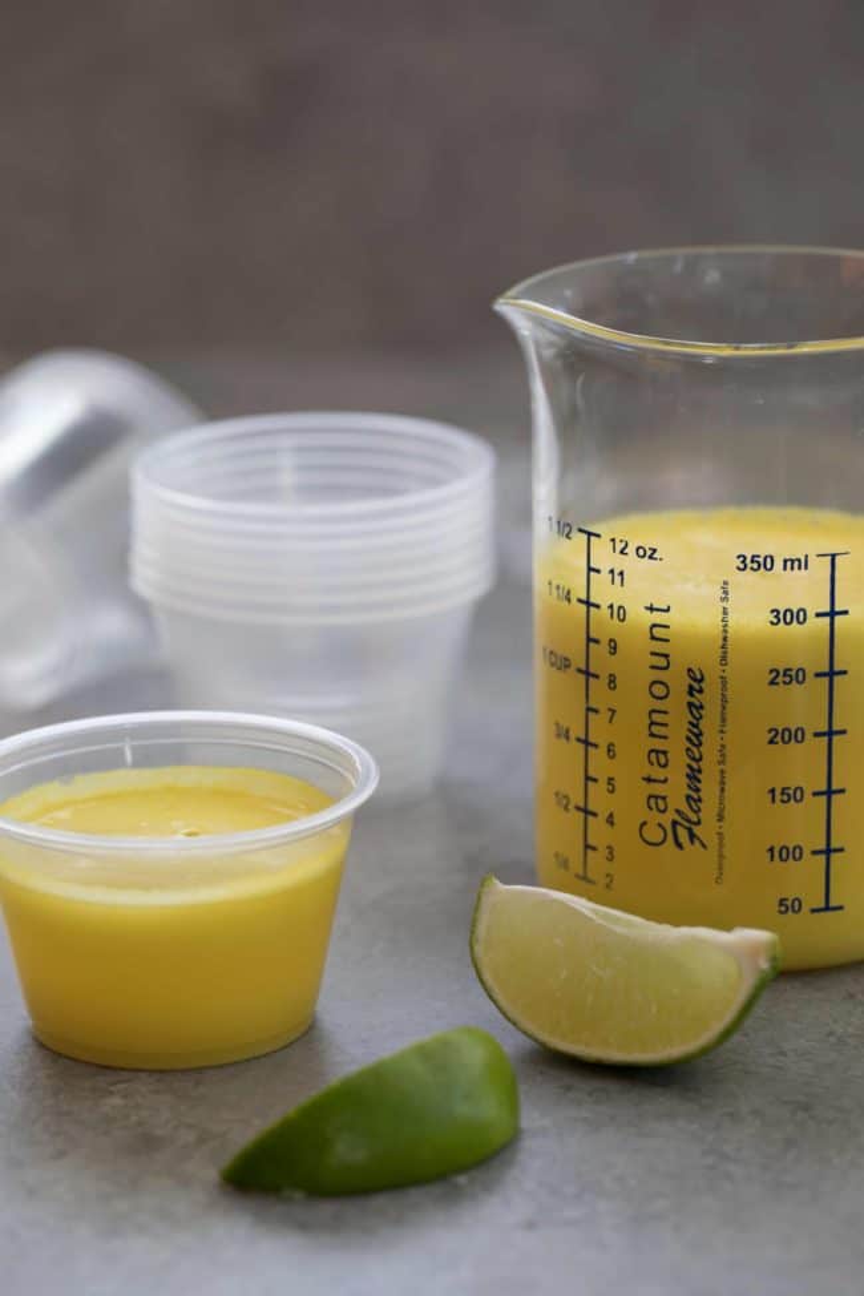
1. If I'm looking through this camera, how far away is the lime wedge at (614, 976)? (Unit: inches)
22.7 inches
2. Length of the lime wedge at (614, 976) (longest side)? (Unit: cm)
5.2 centimetres
